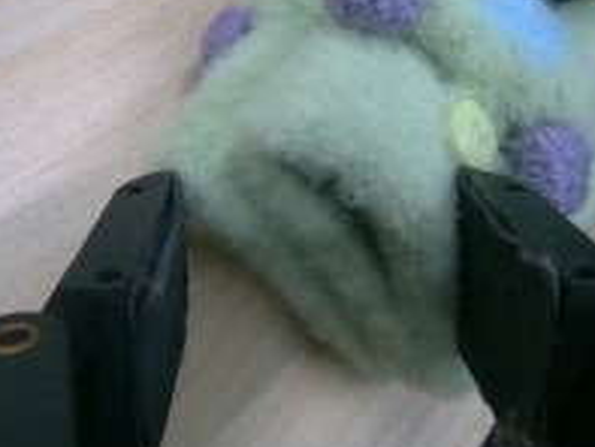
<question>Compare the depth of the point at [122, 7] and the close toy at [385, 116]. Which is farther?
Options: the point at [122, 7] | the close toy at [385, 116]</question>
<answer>the point at [122, 7]</answer>
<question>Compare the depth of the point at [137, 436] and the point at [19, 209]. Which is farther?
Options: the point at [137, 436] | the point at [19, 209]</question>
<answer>the point at [19, 209]</answer>
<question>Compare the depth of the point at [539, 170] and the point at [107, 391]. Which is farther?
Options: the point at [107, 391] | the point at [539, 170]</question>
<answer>the point at [539, 170]</answer>
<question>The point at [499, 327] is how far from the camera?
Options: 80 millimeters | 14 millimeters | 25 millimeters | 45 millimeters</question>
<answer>80 millimeters</answer>
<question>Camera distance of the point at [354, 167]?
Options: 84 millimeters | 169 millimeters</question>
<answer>84 millimeters</answer>
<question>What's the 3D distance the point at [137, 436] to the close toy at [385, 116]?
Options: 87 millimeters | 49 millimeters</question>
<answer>49 millimeters</answer>
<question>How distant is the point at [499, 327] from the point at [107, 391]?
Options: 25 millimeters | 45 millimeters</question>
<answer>45 millimeters</answer>
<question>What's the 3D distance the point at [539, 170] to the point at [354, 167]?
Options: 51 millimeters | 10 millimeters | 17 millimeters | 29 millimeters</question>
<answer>29 millimeters</answer>
